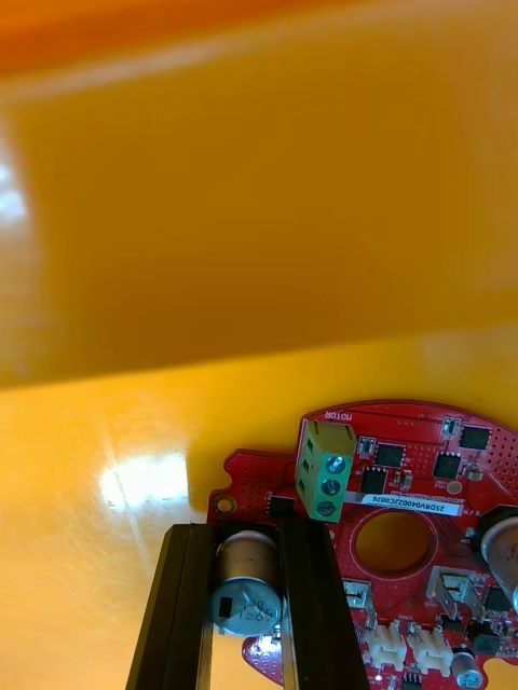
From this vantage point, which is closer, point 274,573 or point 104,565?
point 274,573

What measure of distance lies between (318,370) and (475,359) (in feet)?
0.120

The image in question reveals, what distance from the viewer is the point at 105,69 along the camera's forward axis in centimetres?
7.7

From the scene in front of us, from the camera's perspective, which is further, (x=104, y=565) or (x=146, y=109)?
(x=104, y=565)

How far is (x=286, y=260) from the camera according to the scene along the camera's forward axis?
0.296 ft

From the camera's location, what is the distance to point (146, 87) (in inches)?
3.09

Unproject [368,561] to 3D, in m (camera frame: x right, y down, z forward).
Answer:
(0.032, 0.061, 0.113)

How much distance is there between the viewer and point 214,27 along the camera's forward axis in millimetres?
75

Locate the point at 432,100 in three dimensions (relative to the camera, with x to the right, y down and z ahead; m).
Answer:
(0.035, -0.044, 0.080)

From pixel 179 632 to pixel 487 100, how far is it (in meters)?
0.113

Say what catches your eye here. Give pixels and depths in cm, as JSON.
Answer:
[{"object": "circuit board", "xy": [416, 474], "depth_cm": 10.3}]

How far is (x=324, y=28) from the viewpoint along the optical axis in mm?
75

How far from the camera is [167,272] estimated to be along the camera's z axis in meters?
0.091

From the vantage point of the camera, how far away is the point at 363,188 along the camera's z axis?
0.279ft

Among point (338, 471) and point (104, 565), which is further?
point (104, 565)

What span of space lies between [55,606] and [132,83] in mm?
146

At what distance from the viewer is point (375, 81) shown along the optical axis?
0.078 m

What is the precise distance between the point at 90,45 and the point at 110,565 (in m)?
0.130
